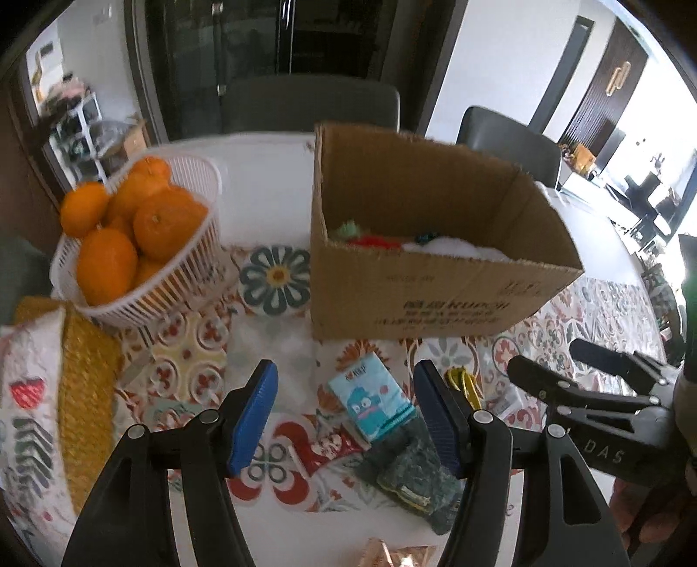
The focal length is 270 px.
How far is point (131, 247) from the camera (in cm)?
18.7
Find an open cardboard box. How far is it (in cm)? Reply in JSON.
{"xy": [418, 301], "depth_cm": 19.6}
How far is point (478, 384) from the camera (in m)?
0.266
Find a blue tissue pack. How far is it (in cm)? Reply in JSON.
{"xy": [370, 401], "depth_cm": 22.1}
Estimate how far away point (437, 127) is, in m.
1.162
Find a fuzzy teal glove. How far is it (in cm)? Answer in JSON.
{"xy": [410, 470], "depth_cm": 18.9}
